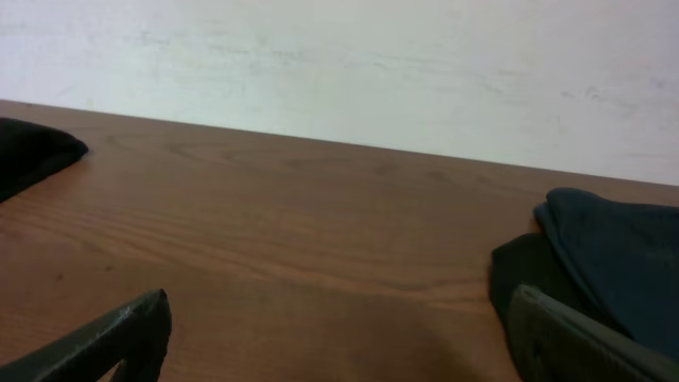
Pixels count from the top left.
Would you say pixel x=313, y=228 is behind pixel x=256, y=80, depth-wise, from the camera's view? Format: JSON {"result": false}
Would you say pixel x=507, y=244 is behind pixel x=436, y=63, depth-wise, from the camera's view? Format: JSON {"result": false}
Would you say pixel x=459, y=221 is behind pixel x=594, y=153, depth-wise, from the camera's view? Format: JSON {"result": false}
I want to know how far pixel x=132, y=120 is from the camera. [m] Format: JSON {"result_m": 0.631}
